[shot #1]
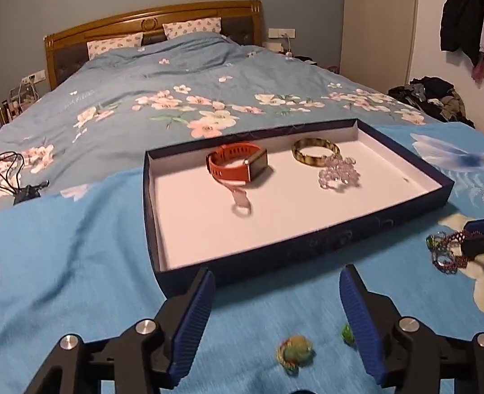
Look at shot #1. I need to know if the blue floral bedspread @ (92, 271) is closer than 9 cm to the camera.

nope

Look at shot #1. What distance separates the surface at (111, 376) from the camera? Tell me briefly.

It's roughly 6.6 cm from the lens.

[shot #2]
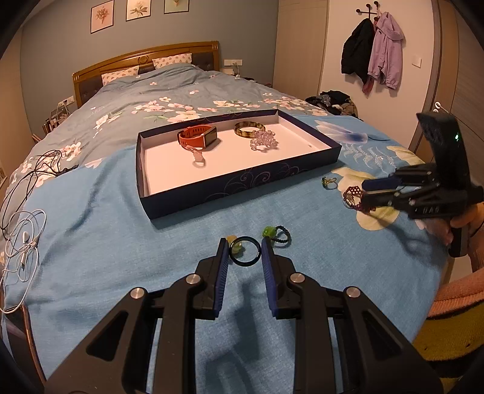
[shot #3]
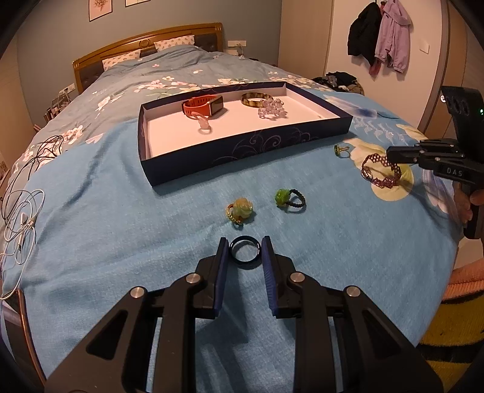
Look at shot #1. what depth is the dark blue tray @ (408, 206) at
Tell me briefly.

The depth is 21.7 cm.

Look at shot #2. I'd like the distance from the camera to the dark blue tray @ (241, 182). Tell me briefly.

21.2 cm or so.

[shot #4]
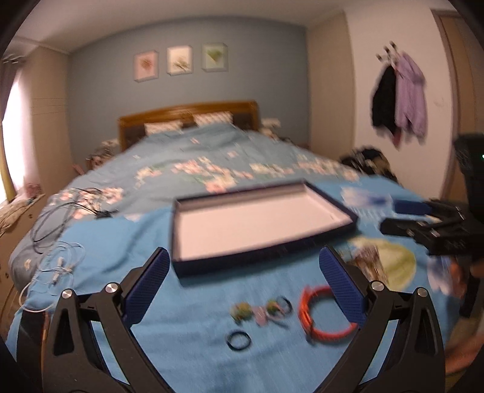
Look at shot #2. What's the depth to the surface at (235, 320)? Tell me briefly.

The depth is 11.7 cm.

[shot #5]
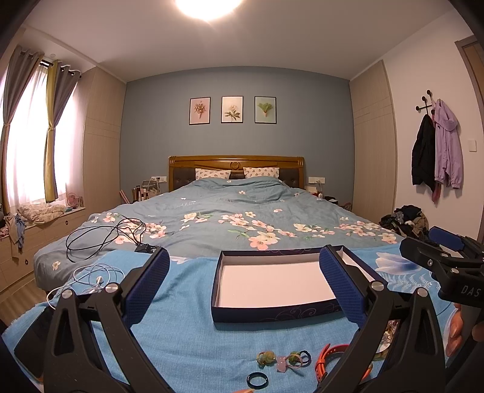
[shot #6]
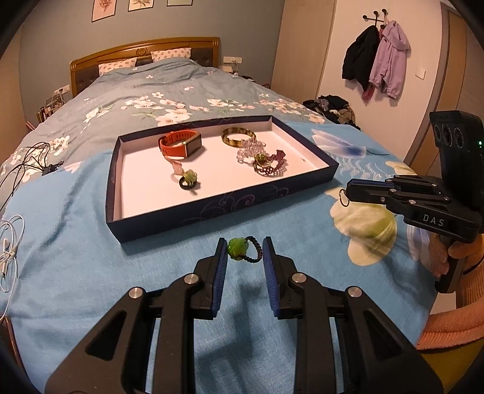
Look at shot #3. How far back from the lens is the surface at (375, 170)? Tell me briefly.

Somewhere near 20.0 cm.

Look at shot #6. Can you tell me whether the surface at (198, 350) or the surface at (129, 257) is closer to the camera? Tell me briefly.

The surface at (198, 350), by the look of it.

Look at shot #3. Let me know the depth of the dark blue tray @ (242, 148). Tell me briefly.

The dark blue tray @ (242, 148) sits about 19.1 cm away.

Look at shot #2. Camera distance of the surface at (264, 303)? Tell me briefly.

It's about 12.8 cm away.

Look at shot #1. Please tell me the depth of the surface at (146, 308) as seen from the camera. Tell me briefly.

The surface at (146, 308) sits about 17.9 cm away.

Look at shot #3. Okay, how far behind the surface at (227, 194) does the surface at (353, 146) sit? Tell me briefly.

Looks like 6.6 cm.

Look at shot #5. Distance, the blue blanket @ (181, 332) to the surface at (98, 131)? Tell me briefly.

~271.8 cm

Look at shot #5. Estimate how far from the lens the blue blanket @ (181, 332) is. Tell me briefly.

It's 18.8 cm away.

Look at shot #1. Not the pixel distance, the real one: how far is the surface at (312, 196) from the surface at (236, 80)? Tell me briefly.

It's about 96.4 cm.

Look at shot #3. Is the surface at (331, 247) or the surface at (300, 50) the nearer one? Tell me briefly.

The surface at (331, 247) is nearer the lens.

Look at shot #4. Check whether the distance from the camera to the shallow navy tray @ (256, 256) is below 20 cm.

nope

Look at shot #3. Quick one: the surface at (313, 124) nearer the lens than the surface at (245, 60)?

yep

